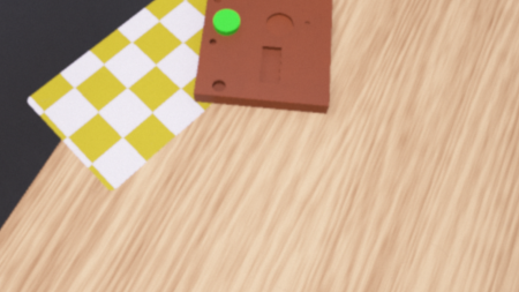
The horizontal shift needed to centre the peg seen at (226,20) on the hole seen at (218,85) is 10.6 centimetres.
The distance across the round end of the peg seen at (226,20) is 4.0 centimetres.
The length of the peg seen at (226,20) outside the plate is 1.2 centimetres.
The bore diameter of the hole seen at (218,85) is 2.0 centimetres.
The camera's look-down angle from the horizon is 69 deg.
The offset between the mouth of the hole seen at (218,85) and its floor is 1.2 centimetres.
